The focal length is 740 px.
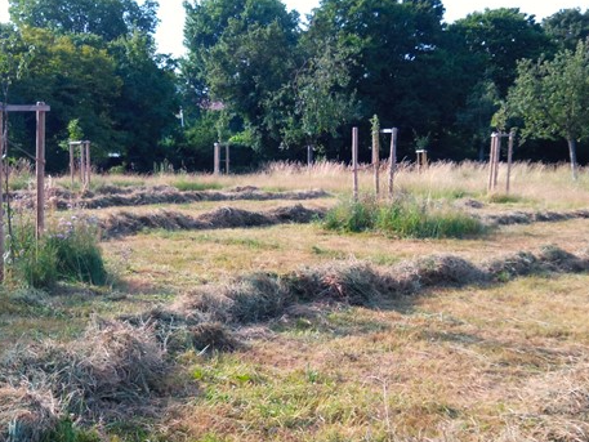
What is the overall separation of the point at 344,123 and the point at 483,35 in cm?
1296

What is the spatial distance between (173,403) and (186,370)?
0.54m

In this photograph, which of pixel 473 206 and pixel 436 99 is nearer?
pixel 473 206

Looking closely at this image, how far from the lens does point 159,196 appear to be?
16.6 meters

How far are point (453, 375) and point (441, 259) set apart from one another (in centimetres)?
341

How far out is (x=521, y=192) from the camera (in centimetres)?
1974

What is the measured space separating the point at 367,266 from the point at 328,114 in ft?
73.3

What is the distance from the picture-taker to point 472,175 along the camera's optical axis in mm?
23438

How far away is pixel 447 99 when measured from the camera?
3337cm

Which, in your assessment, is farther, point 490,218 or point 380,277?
point 490,218

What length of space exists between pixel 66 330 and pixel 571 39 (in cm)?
4287

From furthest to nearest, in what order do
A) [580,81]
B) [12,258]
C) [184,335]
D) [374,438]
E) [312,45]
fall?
[312,45]
[580,81]
[12,258]
[184,335]
[374,438]

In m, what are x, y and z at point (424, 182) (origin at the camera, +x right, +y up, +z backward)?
(3.29, 0.97, -18.68)

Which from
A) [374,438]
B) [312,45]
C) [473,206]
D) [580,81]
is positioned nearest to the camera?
[374,438]

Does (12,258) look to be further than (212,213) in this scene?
No

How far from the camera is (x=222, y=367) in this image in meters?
4.43

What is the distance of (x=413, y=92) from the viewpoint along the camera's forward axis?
32.8 metres

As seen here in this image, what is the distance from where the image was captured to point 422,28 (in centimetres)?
3466

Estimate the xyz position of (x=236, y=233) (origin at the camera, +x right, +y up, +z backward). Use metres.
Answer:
(-0.90, -0.20, -11.57)

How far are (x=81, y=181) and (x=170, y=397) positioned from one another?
1472 cm

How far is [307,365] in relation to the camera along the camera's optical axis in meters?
4.53

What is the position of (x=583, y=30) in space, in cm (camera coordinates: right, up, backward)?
(1690, 1115, -4341)

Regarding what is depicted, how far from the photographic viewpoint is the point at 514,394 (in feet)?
13.2
